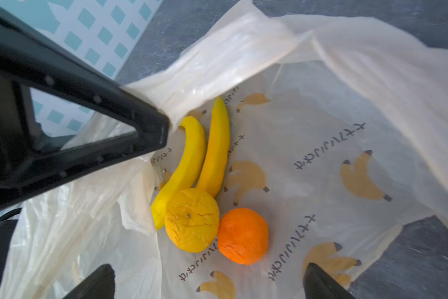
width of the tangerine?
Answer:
0.059 m
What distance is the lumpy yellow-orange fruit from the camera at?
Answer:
0.220 m
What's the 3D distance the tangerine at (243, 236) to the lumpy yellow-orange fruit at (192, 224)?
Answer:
0.059 m
